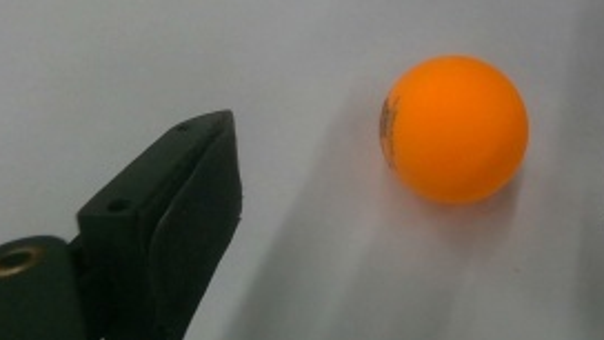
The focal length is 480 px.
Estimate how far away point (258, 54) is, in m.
0.17
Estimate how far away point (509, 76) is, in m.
0.18
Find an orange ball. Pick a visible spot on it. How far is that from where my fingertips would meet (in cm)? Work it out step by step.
Where the fingertips would meet: at (419, 134), depth ≈ 11.2 cm
Orange ball: at (456, 121), depth ≈ 11.3 cm
Ahead = object depth - fingertip depth = 11.3 - 11.2 = 0.1 cm
Right of the fingertips ≈ 0.9 cm
Down from the fingertips ≈ -0.3 cm
Distance = √(ahead² + right² + down²) = √(0.1² + 0.9² + (-0.3)²) = 1.0 cm
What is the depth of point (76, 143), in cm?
13.7
